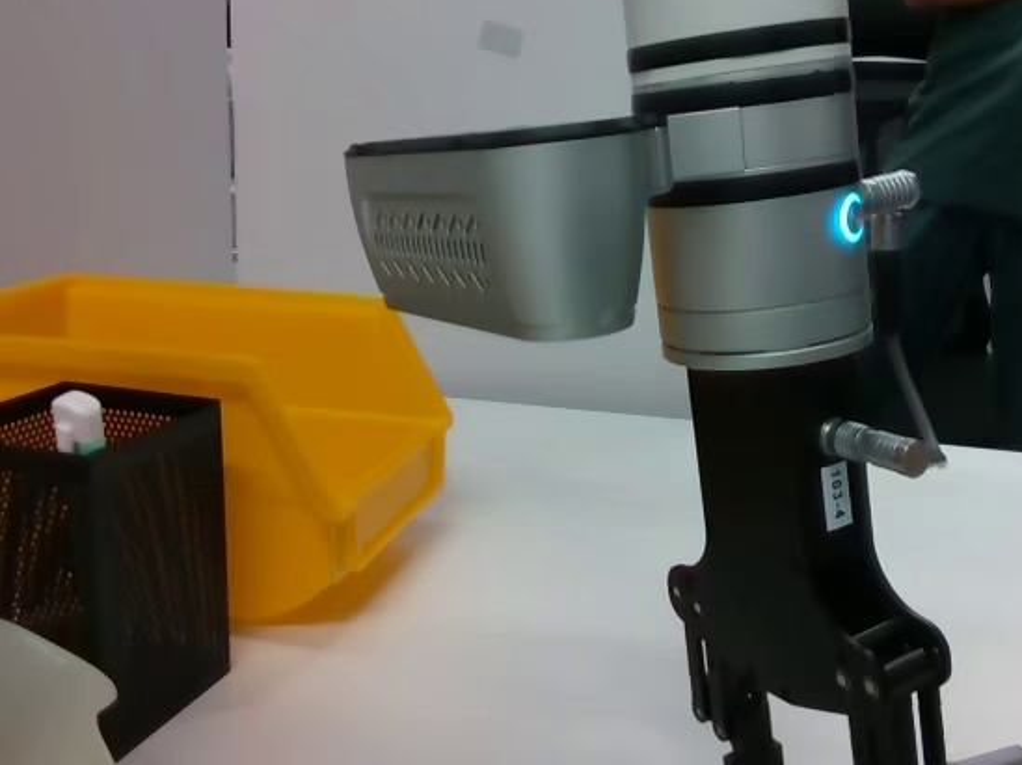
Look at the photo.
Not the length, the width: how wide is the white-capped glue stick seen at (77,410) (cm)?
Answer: 1.5 cm
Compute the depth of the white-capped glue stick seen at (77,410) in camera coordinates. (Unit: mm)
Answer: 360 mm
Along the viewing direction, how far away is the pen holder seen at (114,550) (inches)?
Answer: 14.6 in
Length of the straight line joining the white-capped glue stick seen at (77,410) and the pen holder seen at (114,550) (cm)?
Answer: 4.8 cm
